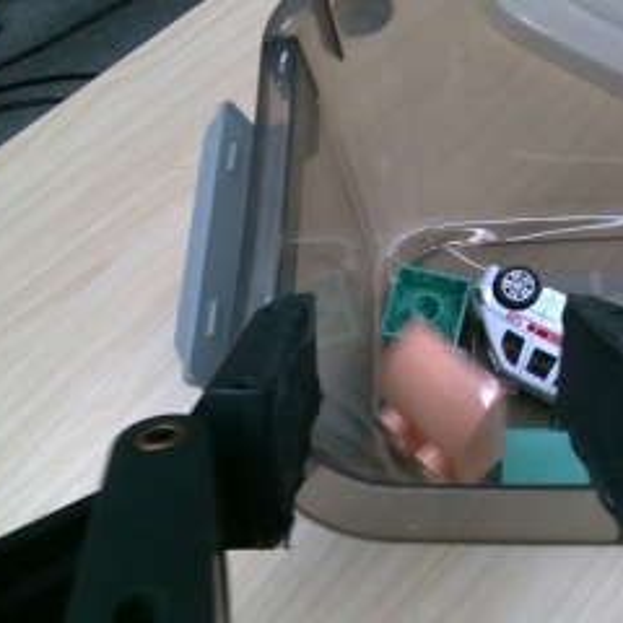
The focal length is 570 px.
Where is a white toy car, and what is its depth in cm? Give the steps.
Location: (520, 305)
Edges: (513, 380), (521, 266)
Size in pixels = sqrt((521 - 513)^2 + (380 - 266)^2) = 114 px
Physical size ≈ 4.3 cm
Distance from the camera = focal length * physical size / size in pixels = 570 * 4.3 / 114 = 21.5 cm
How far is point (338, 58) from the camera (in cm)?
18.0
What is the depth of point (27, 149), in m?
0.323
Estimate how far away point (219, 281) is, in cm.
15.2
